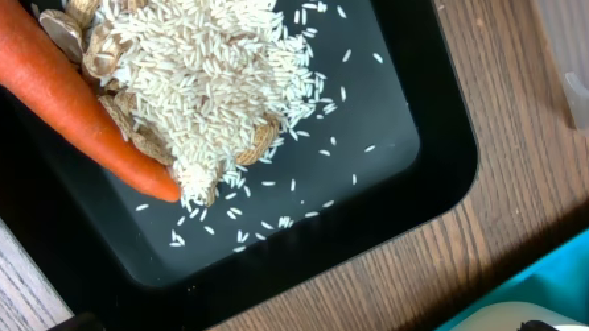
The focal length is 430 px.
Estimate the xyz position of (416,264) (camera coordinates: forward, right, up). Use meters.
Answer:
(0.243, 0.071, -0.057)

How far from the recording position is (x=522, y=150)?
0.23 metres

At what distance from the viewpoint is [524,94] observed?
22.6 centimetres

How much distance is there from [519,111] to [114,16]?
20.3cm

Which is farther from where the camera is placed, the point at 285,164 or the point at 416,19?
the point at 285,164

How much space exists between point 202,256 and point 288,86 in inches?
3.80

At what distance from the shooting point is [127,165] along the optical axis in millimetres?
188

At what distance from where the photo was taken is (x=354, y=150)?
0.22 metres

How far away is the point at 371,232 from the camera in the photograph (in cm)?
19.9

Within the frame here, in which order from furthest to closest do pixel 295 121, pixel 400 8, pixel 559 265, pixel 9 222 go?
1. pixel 559 265
2. pixel 295 121
3. pixel 400 8
4. pixel 9 222

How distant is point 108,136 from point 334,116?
0.10 m

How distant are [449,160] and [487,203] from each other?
57mm

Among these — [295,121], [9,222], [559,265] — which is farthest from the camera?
[559,265]

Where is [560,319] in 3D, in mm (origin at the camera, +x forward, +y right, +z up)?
(214, 140, -81)

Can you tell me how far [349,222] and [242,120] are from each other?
74 mm

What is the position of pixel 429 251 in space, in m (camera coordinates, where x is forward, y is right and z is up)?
(0.242, 0.078, -0.049)

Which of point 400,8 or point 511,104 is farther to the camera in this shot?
point 511,104

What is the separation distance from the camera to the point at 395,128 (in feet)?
0.71

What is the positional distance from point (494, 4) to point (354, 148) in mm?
100

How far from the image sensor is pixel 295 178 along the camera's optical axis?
21.7 cm

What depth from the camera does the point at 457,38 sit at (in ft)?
0.70

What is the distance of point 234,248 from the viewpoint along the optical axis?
0.730 ft
